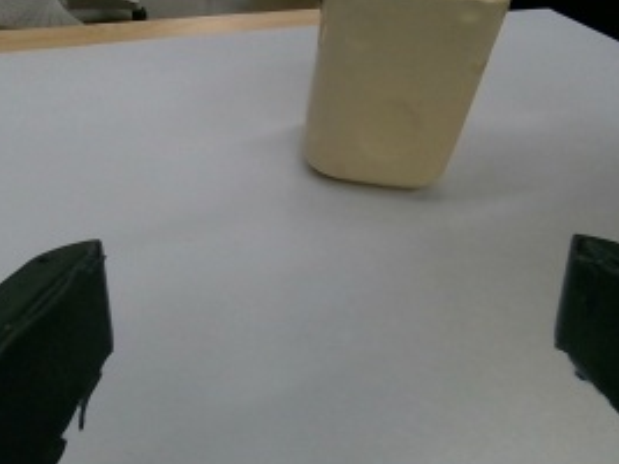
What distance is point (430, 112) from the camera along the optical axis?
0.257 m

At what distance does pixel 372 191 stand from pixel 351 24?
3.76 inches

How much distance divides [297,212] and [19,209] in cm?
14.0

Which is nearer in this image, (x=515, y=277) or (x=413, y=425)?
(x=413, y=425)

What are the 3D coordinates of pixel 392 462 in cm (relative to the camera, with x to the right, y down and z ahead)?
(2.9, 8.0, 17.6)

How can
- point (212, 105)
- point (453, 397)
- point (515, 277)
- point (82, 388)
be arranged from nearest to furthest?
point (82, 388), point (453, 397), point (515, 277), point (212, 105)

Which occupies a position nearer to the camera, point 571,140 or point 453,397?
point 453,397

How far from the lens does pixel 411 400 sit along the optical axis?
0.195 metres

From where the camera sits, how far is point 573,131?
383 millimetres

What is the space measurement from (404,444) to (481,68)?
0.569 feet

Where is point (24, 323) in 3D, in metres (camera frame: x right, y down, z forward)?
(-0.038, 0.012, 0.065)

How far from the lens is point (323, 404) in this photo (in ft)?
0.617

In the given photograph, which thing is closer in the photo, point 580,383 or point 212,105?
point 580,383

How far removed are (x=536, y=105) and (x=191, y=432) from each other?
14.39 inches

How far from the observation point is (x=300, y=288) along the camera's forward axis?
0.229m

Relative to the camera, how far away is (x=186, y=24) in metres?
0.490

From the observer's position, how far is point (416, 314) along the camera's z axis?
22.8cm

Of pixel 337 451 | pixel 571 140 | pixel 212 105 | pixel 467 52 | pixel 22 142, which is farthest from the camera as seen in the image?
pixel 571 140

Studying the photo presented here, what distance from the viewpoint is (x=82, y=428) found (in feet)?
0.545

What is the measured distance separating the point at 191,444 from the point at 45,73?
0.291m

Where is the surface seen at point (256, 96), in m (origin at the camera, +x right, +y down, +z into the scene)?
(-0.038, -0.096, 0.356)

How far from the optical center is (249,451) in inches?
6.74

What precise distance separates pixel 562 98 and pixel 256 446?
38.6 cm
